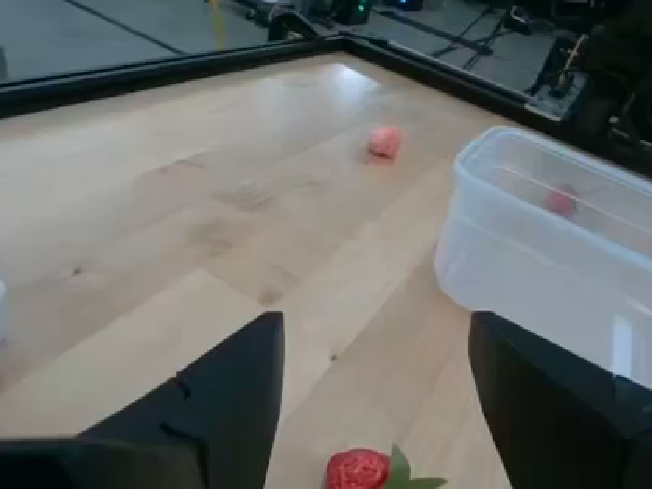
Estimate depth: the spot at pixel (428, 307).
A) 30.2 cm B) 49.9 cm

A) 30.2 cm

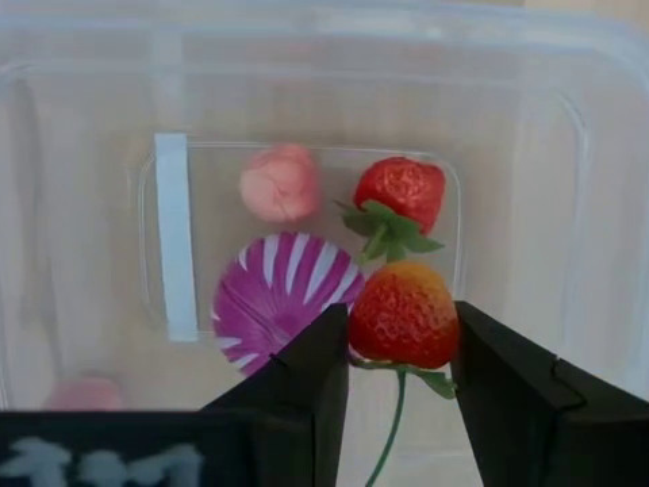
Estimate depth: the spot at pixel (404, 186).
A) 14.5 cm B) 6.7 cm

A) 14.5 cm

